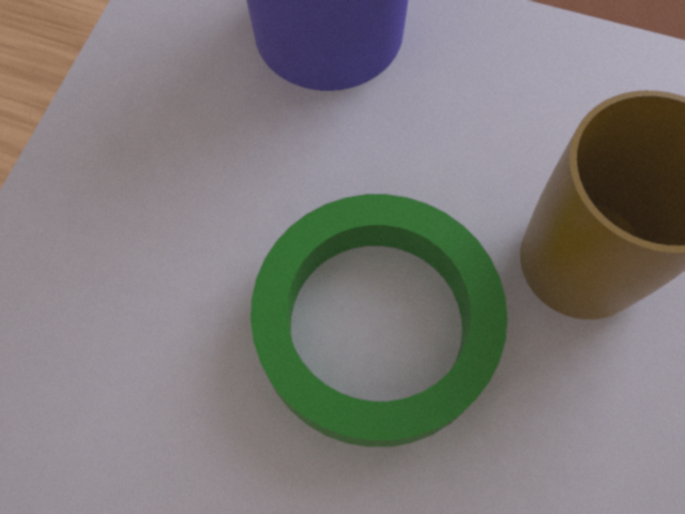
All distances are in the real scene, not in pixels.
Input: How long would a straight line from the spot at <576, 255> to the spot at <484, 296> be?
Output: About 1.8 inches.
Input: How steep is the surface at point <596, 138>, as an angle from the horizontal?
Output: About 89 degrees.
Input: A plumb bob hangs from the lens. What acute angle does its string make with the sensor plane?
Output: About 68 degrees.
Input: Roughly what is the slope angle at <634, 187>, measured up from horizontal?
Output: About 87 degrees.
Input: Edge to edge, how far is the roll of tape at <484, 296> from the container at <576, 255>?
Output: About 0.7 inches.
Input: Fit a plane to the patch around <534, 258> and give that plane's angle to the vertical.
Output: About 3 degrees.
